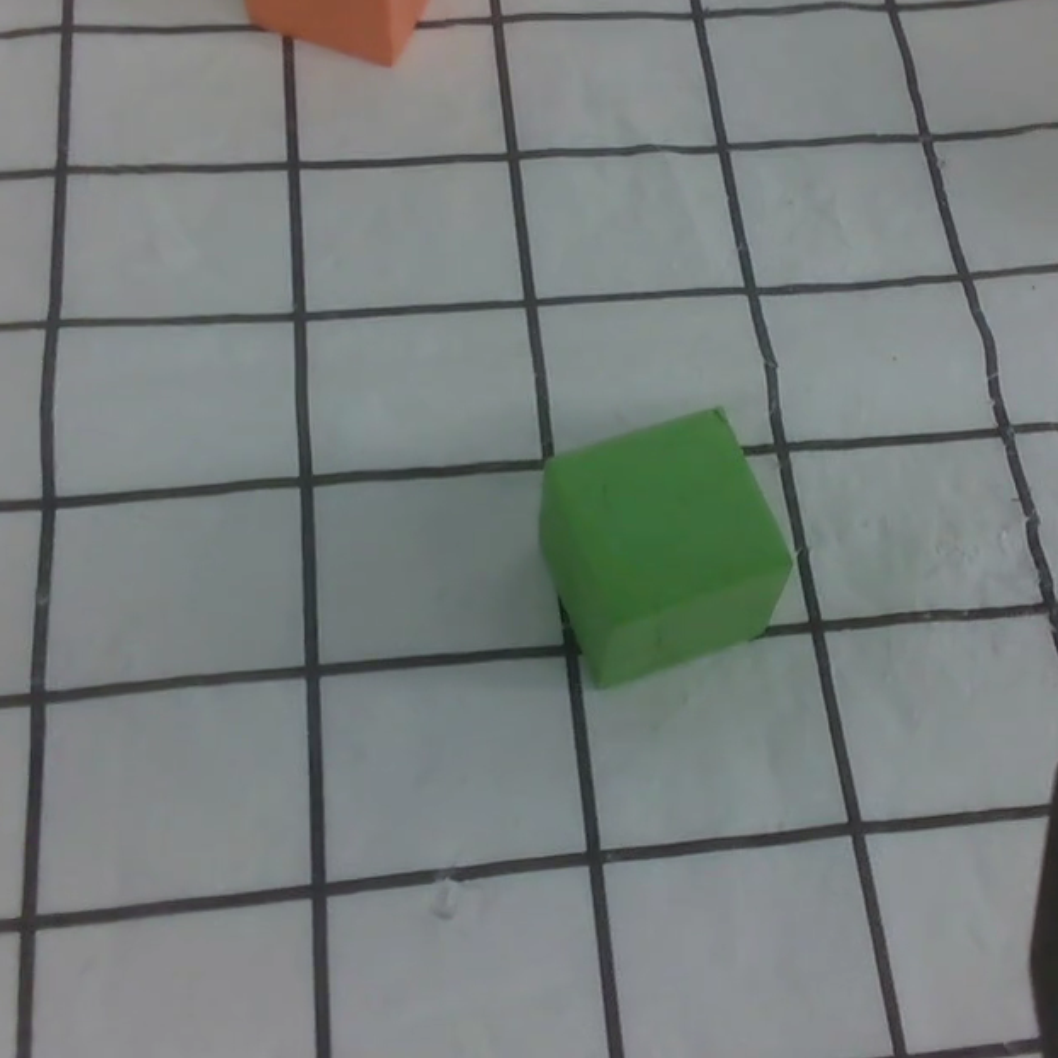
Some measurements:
Query: Tell me the width of the green cube in the real world. Reply in plain English.
Result: Close to 4.2 cm.
